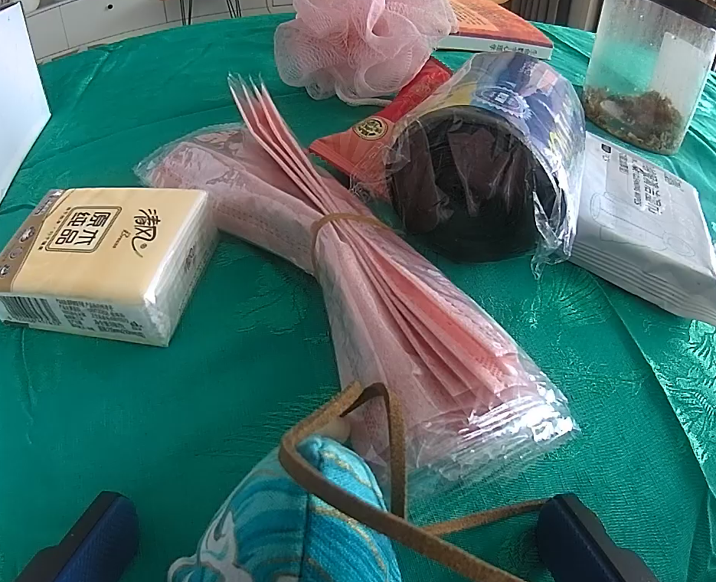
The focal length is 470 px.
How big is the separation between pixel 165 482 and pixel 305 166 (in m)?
0.11

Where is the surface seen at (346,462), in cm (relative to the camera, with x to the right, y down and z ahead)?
(-0.2, 2.7, 7.0)

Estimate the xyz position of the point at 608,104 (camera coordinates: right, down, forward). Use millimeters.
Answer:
(165, -129, 265)

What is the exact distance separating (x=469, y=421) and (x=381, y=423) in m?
0.02

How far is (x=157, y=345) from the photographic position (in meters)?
0.14

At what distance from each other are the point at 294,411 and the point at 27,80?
29.1 cm

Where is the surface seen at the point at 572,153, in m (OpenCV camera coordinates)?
(0.082, -0.055, 0.164)

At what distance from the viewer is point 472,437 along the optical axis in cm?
9.5

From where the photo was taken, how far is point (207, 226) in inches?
6.18

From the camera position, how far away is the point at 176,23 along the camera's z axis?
7.106 feet

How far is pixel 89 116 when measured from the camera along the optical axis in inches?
10.70

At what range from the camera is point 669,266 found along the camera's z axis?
152mm

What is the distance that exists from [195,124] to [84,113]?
107 mm

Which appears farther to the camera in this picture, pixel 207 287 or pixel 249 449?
pixel 207 287

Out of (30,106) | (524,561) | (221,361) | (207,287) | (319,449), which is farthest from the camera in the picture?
(30,106)

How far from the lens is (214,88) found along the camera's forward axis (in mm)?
286

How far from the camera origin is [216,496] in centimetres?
10.5

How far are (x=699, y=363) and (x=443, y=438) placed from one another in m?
0.12

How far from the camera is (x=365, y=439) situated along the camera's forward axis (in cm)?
9.2

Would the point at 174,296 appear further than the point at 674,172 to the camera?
No

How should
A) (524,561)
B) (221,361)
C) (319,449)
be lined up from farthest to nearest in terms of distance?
(221,361), (524,561), (319,449)

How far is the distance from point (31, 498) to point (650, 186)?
272 millimetres

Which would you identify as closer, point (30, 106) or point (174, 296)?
point (174, 296)
